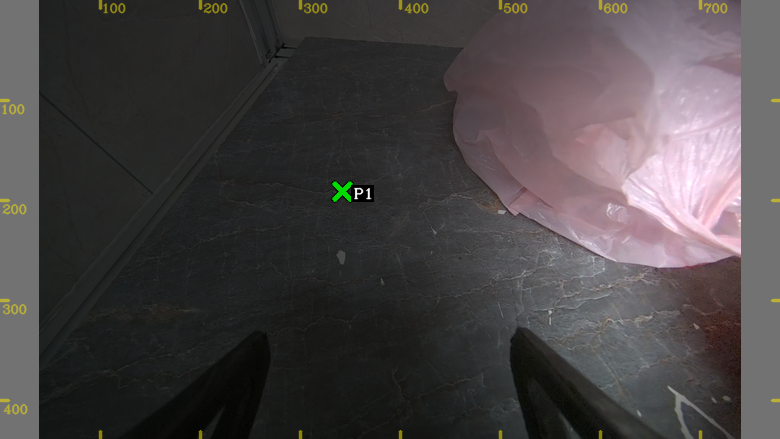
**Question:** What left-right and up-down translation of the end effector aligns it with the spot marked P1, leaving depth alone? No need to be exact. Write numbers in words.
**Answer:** Left: four centimetres / up: one centimetre

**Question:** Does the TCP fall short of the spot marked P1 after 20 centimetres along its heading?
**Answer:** Nope

